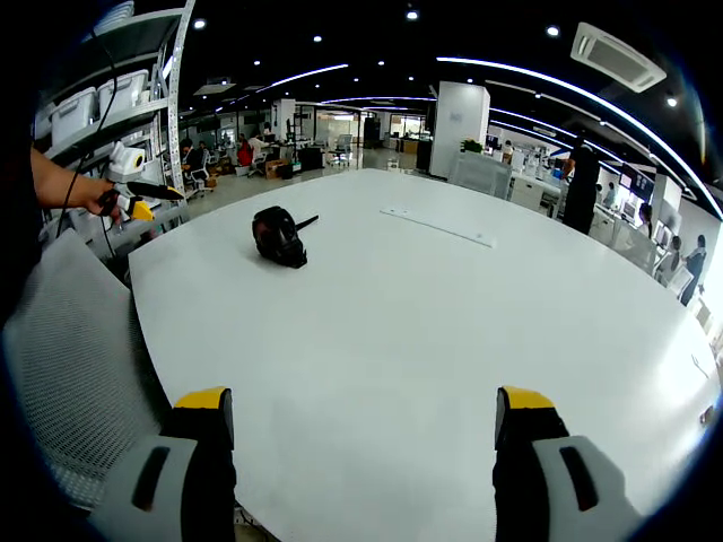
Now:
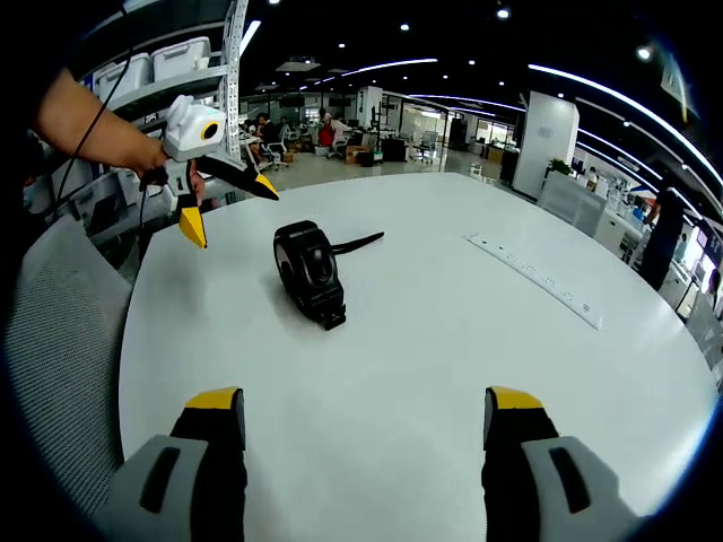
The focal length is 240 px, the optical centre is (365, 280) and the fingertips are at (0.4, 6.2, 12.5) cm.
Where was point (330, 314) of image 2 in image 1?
[297, 259]
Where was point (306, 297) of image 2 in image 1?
[281, 249]
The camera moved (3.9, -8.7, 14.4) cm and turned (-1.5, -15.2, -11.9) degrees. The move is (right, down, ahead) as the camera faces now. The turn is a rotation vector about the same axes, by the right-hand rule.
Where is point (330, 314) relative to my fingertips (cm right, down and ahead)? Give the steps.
Same point in image 1: (297, 259)
Lens distortion: small
Without the rotation = (297, 259) rotated by (1.5, 15.2, 11.9) degrees = (368, 247)
Disparity in y = 247 - 314 = -67 px
Pixels from centre = 247 - 280 = -33 px
Depth = (focal length × move down - pixels from centre × move ahead) / disparity = (240 × (-8.7) - (-33) × 14.4) / (-67) = (-2088 - (-475.2)) / (-67) = -1612.8 / (-67) = 24.1 cm
Right of the camera = (x - centre x) × depth / focal length = (330 - 365) × 24.1 / 240 = -3.5 cm
Down from the camera = (y - centre y) × depth / focal length = (314 - 280) × 24.1 / 240 = 3.4 cm
Offset = (right, down, depth) - fingertips = (-3.5, 3.4, 24.1) - (0.4, 6.2, 12.5) = (-3.9, -2.8, 11.6) cm
Between the fingers? no
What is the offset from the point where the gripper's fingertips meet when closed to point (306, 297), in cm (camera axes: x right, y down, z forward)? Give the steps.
Same point in image 1: (281, 249)
Lens distortion: small
Without the rotation = (281, 249) rotated by (1.5, 15.2, 11.9) degrees = (356, 235)
Disparity in y = 235 - 297 = -62 px
Pixels from centre = 235 - 280 = -45 px
Depth = (focal length × move down - pixels from centre × move ahead) / disparity = (240 × (-8.7) - (-45) × 14.4) / (-62) = (-2088 - (-648)) / (-62) = -1440 / (-62) = 23.2 cm
Right of the camera = (x - centre x) × depth / focal length = (306 - 365) × 23.2 / 240 = -5.7 cm
Down from the camera = (y - centre y) × depth / focal length = (297 - 280) × 23.2 / 240 = 1.6 cm
Offset = (right, down, depth) - fingertips = (-5.7, 1.6, 23.2) - (0.4, 6.2, 12.5) = (-6.1, -4.6, 10.7) cm
Between the fingers? no
